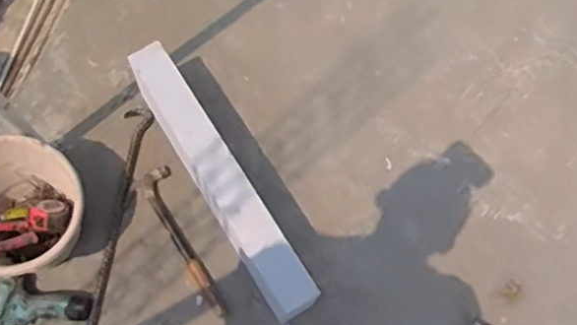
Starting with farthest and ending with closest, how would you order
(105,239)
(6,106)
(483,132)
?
(483,132) → (105,239) → (6,106)

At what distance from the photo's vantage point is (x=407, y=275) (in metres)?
1.36

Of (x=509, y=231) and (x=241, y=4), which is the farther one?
(x=241, y=4)

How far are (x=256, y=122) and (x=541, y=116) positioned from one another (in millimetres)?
655

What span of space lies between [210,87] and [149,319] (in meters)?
0.54

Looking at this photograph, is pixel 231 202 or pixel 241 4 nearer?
pixel 231 202

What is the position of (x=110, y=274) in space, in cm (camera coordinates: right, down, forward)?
(-37.9, 23.8, 131.8)

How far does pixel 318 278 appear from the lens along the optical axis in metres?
1.35

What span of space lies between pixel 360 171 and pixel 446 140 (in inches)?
8.24

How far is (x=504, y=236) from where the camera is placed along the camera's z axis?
4.633 ft

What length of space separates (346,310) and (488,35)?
0.76 metres

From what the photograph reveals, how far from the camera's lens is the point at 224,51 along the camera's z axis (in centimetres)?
153.2

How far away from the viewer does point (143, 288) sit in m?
1.32

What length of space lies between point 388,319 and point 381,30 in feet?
2.27

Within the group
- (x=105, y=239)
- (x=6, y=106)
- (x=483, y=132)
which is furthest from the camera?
(x=483, y=132)

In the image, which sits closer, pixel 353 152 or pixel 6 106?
pixel 6 106

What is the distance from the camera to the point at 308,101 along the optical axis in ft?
4.91

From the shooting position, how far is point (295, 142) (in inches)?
57.34

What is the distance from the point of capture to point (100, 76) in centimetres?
148.4

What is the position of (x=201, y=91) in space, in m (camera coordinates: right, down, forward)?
(-0.205, -0.168, 1.463)

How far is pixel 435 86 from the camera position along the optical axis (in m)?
1.52

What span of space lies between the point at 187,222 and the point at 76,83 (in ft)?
1.46

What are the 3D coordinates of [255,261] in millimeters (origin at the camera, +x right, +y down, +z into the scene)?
(-61, 180, 1154)
